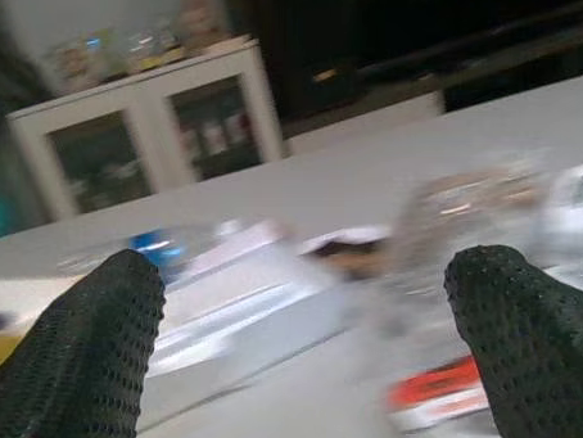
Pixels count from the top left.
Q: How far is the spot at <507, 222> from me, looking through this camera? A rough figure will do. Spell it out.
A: Two hundred sixty-six millimetres.
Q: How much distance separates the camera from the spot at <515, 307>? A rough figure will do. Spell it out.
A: Eighty-two millimetres.
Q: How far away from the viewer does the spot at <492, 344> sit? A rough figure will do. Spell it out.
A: Eighty-nine millimetres.
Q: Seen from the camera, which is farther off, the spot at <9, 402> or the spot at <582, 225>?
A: The spot at <582, 225>.
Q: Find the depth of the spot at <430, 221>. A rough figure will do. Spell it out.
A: Two hundred seventy-nine millimetres.
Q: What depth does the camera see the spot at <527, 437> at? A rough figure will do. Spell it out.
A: Seventy-seven millimetres.
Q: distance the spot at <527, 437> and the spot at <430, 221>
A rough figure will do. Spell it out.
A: Two hundred eight millimetres.
